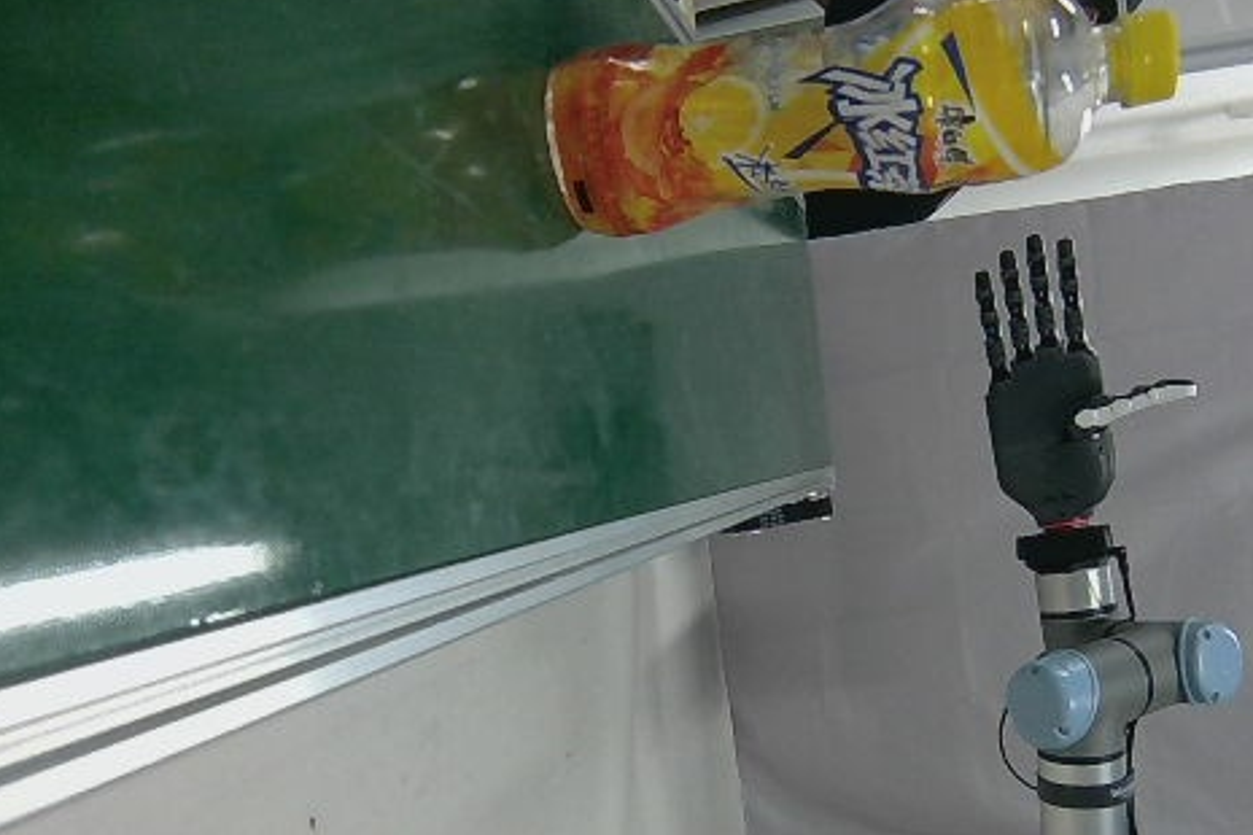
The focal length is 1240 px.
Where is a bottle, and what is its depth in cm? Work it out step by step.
Location: (968, 84)
Opposite edges: (852, 21), (880, 189)
Span in pixels = √((880 − 852)² + (189 − 21)²) = 170 px
Physical span ≈ 5.6 cm
Distance from the camera = focal length × physical span / span in pixels = 1240 × 5.6 / 170 = 40.8 cm
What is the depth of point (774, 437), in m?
0.90
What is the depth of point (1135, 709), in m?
1.06
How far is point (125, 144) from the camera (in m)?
0.20
